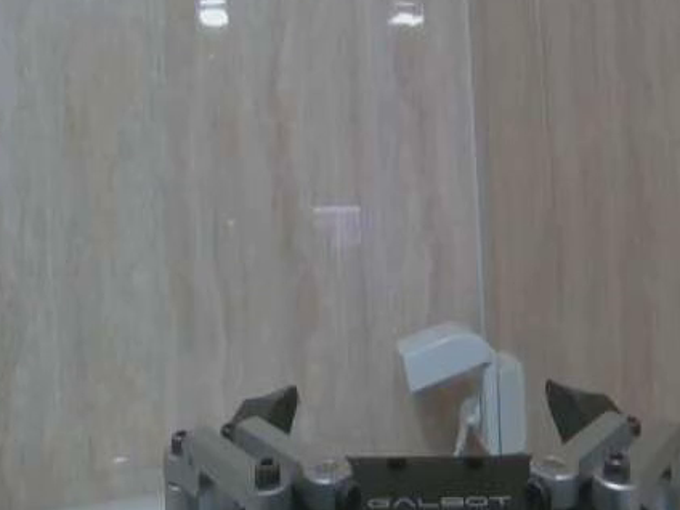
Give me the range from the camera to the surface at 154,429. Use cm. 69.7 cm
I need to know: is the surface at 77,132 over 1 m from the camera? no
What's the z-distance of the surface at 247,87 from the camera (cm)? 74.0 cm
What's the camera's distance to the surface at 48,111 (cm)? 73.6 cm
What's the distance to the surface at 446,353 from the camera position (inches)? 24.7 in
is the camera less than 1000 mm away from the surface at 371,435 yes
